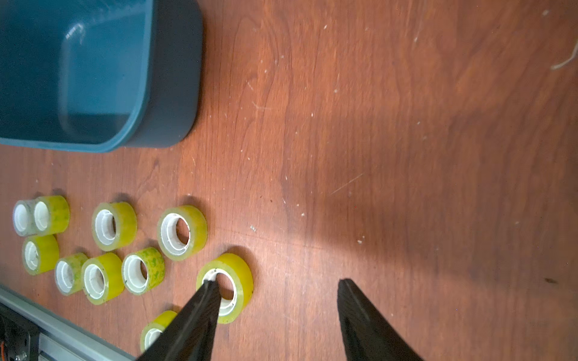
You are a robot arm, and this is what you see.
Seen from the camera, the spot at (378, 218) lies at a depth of 142 millimeters.
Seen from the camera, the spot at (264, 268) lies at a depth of 173 millimeters.
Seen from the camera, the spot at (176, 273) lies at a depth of 206 millimeters.
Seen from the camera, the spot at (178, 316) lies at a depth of 61 millimeters.
